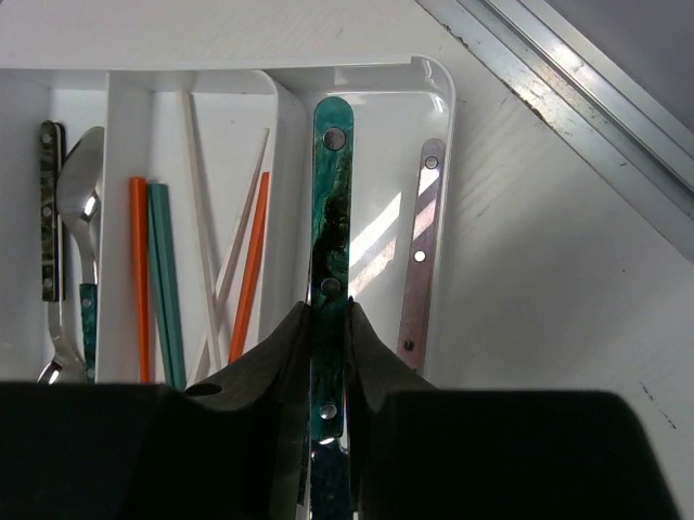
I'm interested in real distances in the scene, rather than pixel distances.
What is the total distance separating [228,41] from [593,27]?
0.620ft

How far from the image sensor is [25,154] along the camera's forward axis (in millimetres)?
263

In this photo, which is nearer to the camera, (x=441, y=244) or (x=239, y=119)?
(x=441, y=244)

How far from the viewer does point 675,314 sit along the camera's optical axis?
195 mm

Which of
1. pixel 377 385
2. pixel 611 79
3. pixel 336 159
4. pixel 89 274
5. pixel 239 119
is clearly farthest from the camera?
pixel 89 274

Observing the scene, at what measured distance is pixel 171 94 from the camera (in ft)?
0.813

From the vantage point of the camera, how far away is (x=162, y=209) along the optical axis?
250 mm

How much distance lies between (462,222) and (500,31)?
97 mm

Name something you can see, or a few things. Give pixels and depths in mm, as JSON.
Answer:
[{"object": "teal marbled handle", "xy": [330, 216], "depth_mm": 132}, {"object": "slim pink riveted handle", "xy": [420, 260], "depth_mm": 215}]

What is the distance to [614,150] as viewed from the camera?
20.4 centimetres

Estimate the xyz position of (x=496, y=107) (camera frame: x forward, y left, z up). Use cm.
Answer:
(20.6, -7.3, 7.8)

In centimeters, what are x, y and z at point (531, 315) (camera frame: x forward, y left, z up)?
(21.1, -9.2, -2.5)

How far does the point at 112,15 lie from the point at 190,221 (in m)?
0.138

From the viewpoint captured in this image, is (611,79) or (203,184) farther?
(203,184)

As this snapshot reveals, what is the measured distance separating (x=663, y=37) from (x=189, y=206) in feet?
0.824

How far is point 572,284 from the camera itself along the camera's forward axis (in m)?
0.205

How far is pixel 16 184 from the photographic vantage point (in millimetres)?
261

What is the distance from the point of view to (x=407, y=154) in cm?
21.5
